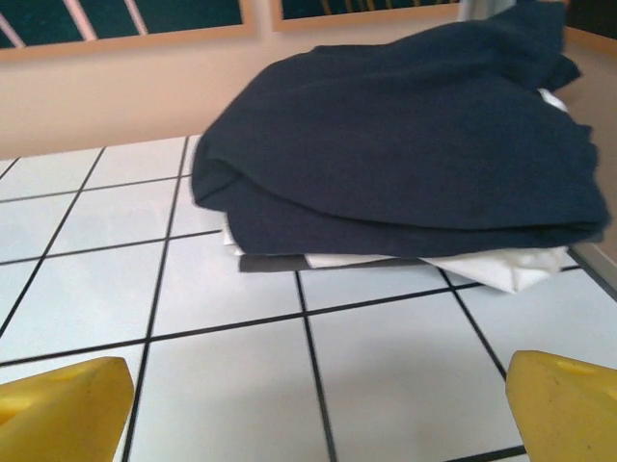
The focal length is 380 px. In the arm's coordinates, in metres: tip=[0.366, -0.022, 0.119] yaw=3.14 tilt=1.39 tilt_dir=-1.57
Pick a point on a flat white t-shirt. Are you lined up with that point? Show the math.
Flat white t-shirt: at (492, 267)
Where the gripper would land if lowered straight down: below the image
Gap right in the image: about 0.101 m
Gap up in the image: about 0.112 m
Image right, in the arm's axes = (cos(yaw), sin(yaw)) = (cos(3.14), sin(3.14)) = (-1.000, 0.002)
Image up, in the arm's axes = (-sin(yaw), cos(yaw)) = (-0.002, -1.000)
Move = gap right * image right + gap up * image up = 0.101 * (-1.000, 0.002) + 0.112 * (-0.002, -1.000) = (-0.101, -0.112) m
Target = tip + move = (0.366, -0.022) + (-0.101, -0.112) = (0.265, -0.134) m
Length of the move = sqrt((-0.101)^2 + (-0.112)^2) = 0.151 m
Lined up (within 0.02 m)? 0.151 >= 0.02, so no
